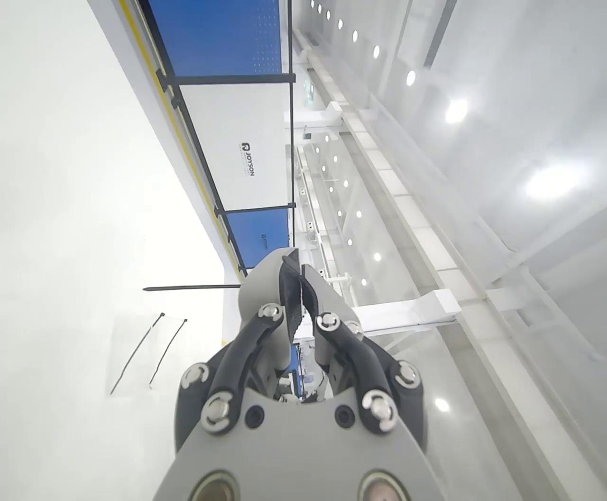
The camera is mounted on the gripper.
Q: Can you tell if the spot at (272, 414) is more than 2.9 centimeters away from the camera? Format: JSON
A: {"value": true}
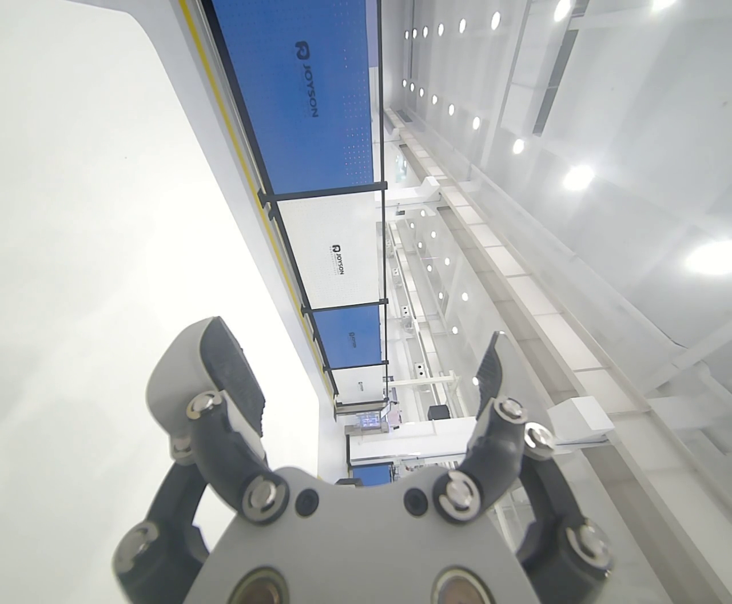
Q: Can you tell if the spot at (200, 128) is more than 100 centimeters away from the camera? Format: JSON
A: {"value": true}
